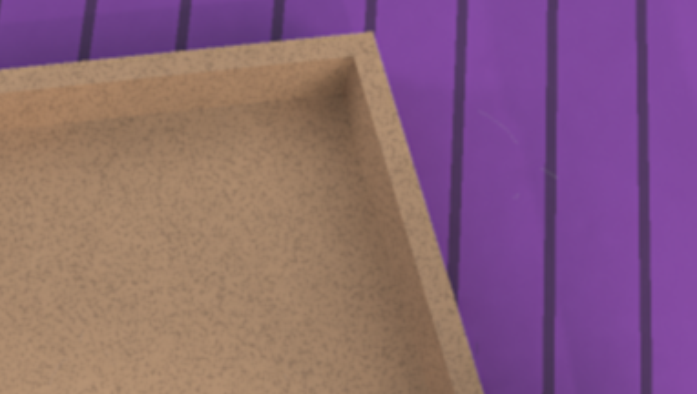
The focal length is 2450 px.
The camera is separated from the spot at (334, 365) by 24.9 inches.
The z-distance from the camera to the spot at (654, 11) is 28.3 inches.
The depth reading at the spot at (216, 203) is 25.6 inches.
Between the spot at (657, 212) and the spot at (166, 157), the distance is 5.4 inches.
